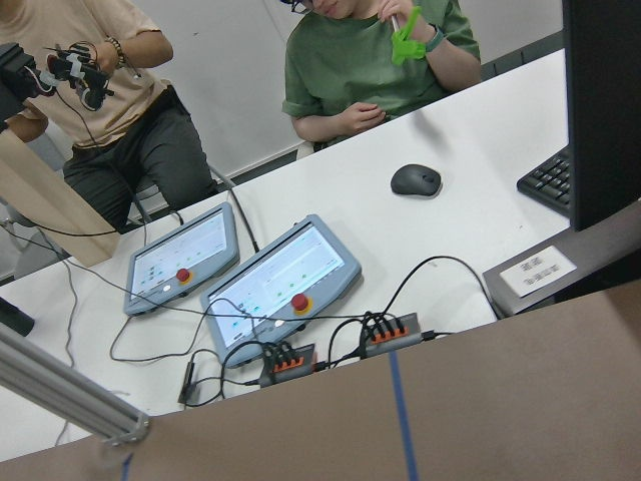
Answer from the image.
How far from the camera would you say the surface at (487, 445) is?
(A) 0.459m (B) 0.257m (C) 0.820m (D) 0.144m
A
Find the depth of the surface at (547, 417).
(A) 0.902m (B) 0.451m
B
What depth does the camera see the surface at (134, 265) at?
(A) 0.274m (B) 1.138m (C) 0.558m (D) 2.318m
B
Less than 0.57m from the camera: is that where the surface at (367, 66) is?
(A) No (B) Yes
A
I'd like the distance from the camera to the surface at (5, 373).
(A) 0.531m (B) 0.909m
A
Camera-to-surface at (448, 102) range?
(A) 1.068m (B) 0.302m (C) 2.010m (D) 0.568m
A
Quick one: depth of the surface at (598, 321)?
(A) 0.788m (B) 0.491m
B
